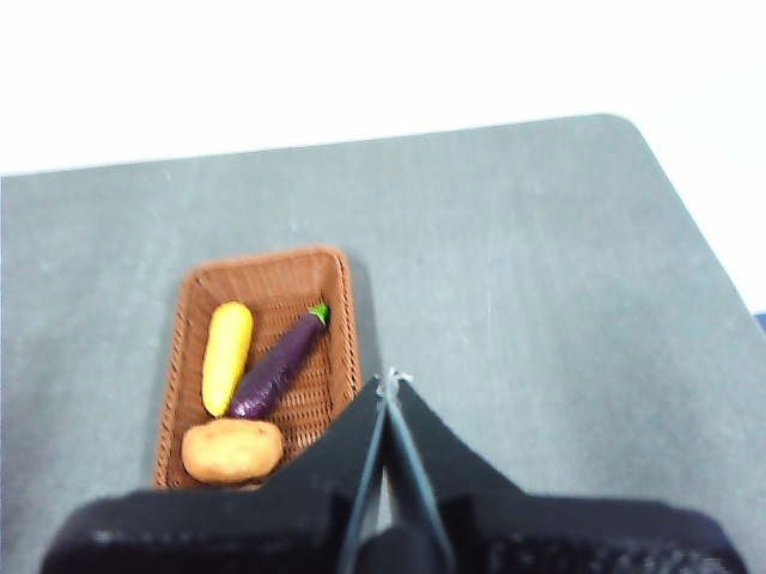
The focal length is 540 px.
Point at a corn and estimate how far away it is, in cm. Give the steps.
Position in the image: (225, 356)
Opposite edges: (203, 355), (246, 362)
Size in pixels = sqrt((246 - 203)^2 + (362 - 355)^2) = 44 px
Real size ≈ 4.4 cm
Distance from the camera = focal length * real size / size in pixels = 540 * 4.4 / 44 = 54.0 cm
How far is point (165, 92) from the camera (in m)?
0.777
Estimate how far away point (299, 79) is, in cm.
77.7
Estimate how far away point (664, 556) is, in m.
0.054
